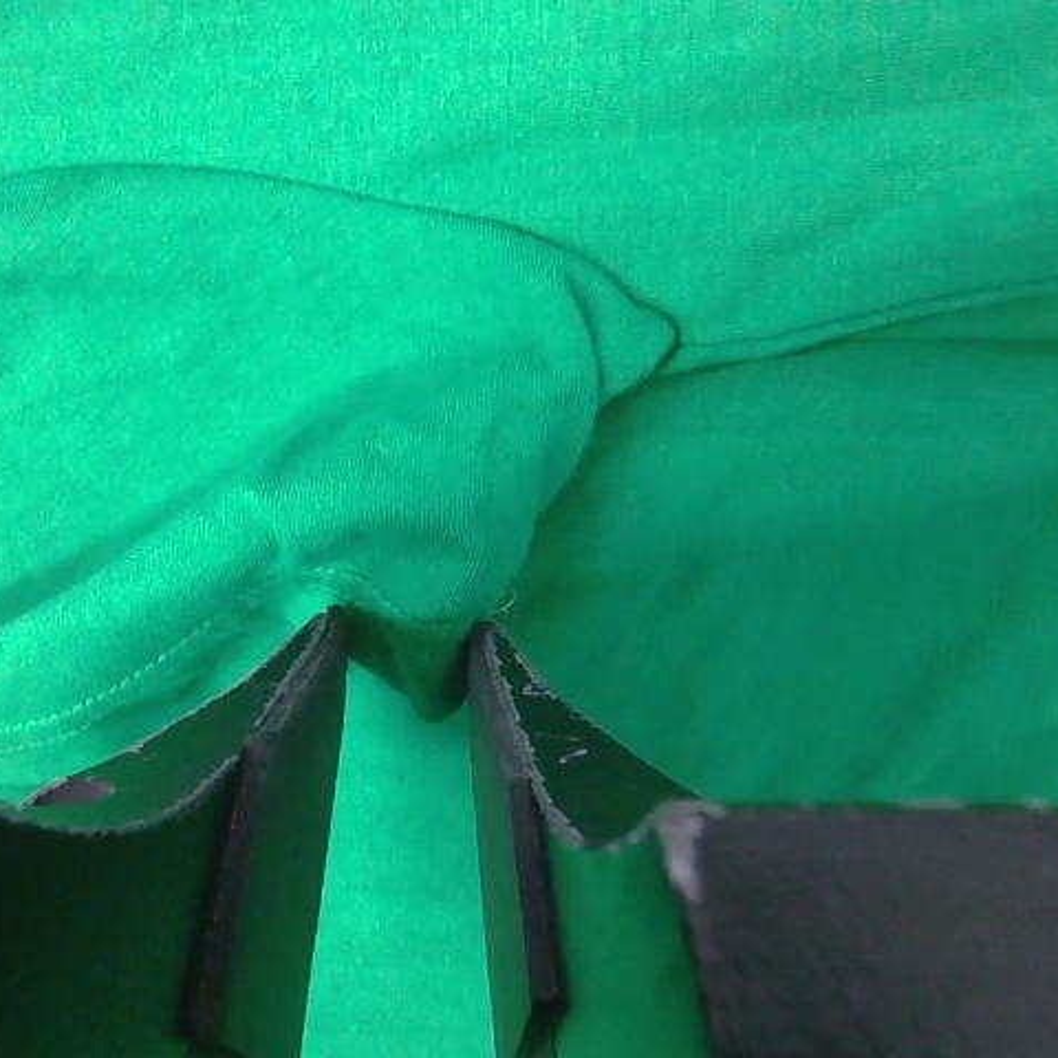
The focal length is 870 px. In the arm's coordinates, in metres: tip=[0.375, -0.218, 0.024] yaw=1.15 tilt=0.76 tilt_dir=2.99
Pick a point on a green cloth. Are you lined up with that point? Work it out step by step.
Green cloth: at (699, 336)
Spot straight below the gripper: (405, 637)
Error right in the picture ≈ 0.046 m
Error up in the picture ≈ 0.050 m
Picture right, in the arm's axes = (cos(yaw), sin(yaw)) = (cos(1.15), sin(1.15)) = (0.408, 0.913)
Picture up, in the arm's axes = (-sin(yaw), cos(yaw)) = (-0.913, 0.408)
Move = error right × picture right + error up × picture up = 0.046 × (0.408, 0.913) + 0.050 × (-0.913, 0.408) = (-0.027, 0.062) m
Target = tip + move = (0.375, -0.218) + (-0.027, 0.062) = (0.348, -0.156) m
Distance to move = √((-0.027)² + 0.062²) = 0.068 m
Lined up (within 0.02 m)? 0.068 ≥ 0.02, so no
